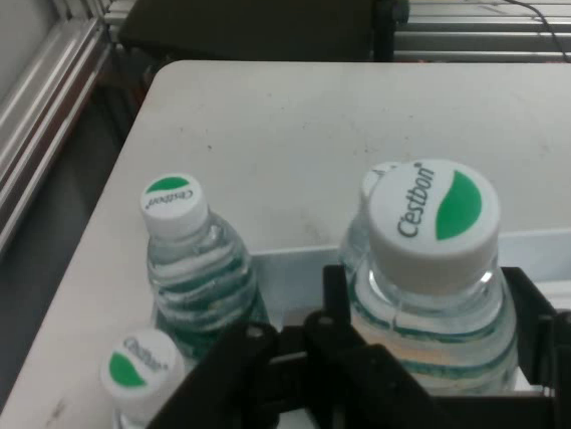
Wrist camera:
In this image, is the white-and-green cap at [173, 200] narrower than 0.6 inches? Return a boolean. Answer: false
